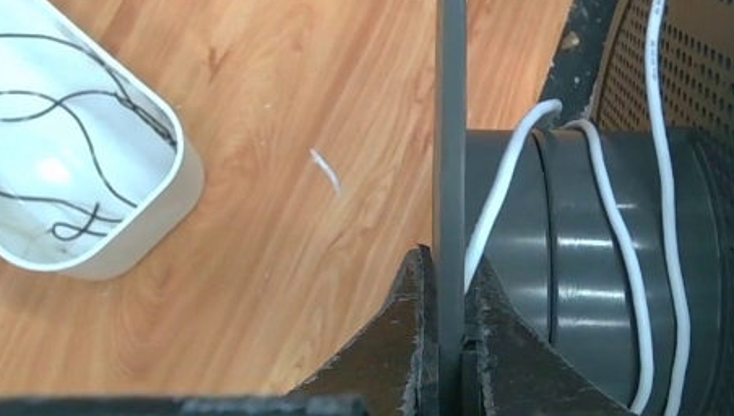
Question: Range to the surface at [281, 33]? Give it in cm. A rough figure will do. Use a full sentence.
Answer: The surface at [281, 33] has a depth from the camera of 46 centimeters.

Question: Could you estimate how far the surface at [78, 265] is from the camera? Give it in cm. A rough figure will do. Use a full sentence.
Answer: The surface at [78, 265] appears at a camera distance of 36 centimeters.

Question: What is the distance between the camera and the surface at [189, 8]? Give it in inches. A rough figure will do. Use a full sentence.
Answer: From the viewpoint of this photo, the surface at [189, 8] is 18 inches away.

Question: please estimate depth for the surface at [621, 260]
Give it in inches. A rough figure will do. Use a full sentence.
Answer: The z-distance from the camera to the surface at [621, 260] is 6 inches.

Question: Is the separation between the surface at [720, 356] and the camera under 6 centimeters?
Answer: No

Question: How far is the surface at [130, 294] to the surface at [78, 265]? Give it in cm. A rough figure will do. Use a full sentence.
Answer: The actual distance between the surface at [130, 294] and the surface at [78, 265] is close to 7 centimeters.

